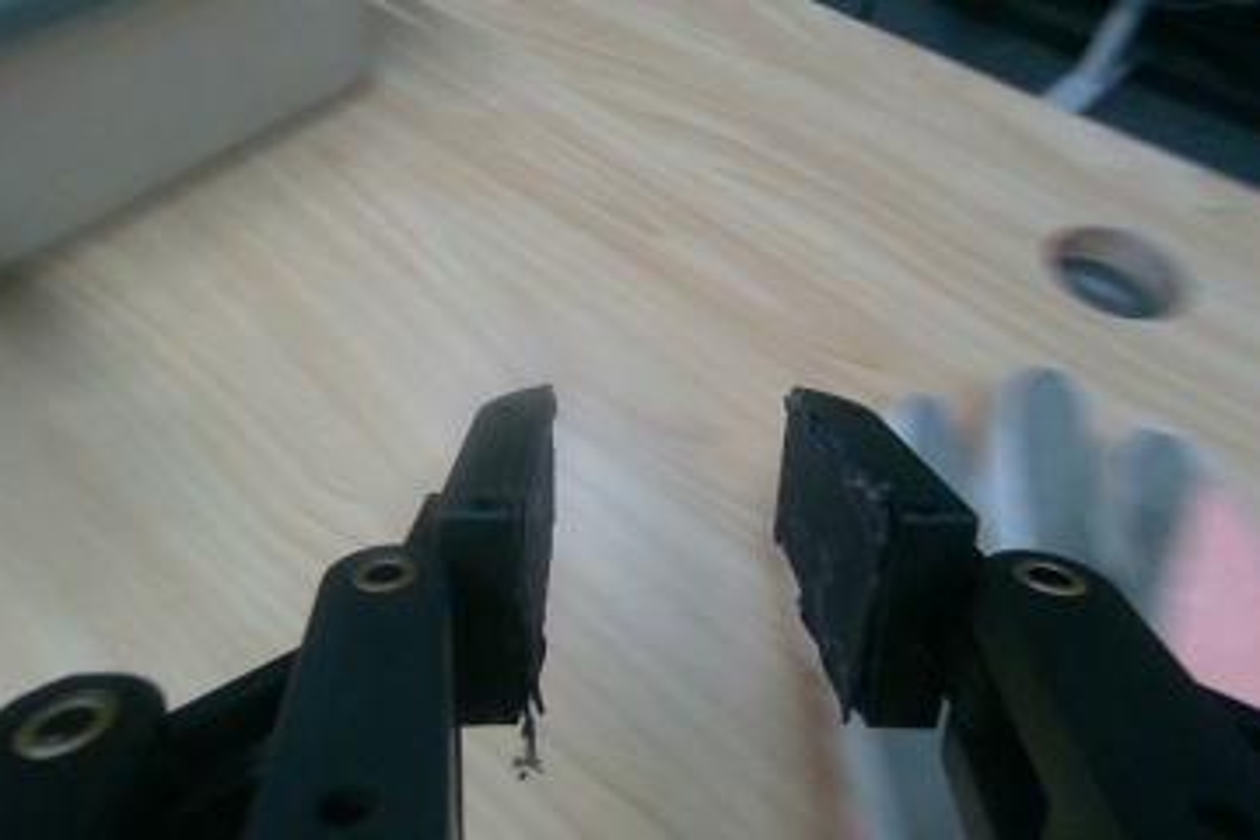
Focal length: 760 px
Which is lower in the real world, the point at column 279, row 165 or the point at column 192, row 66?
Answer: point at column 279, row 165
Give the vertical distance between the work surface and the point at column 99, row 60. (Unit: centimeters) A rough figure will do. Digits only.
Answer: 6
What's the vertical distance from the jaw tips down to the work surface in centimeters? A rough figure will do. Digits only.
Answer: 11
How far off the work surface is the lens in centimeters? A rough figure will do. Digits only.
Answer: 21
